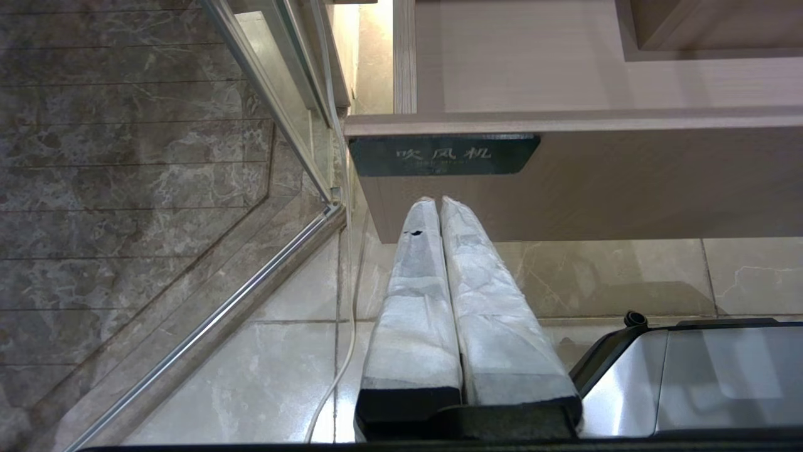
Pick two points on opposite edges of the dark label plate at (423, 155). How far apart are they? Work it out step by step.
Actual size: about 9.5 cm
Edges: (352, 157), (533, 153)
Apparent size = sqrt((533 - 352)^2 + (157 - 153)^2) = 181 px
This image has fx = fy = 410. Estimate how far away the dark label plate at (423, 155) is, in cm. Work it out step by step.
Distance from the camera = focal length * actual size / apparent size = 410 * 9.5 / 181 = 21.5 cm
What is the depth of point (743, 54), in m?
0.420
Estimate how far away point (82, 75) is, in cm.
67.4
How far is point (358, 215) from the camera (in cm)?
63.1
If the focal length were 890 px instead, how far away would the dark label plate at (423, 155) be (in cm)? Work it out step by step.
Distance from the camera = focal length * actual size / apparent size = 890 * 9.5 / 181 = 46.7 cm
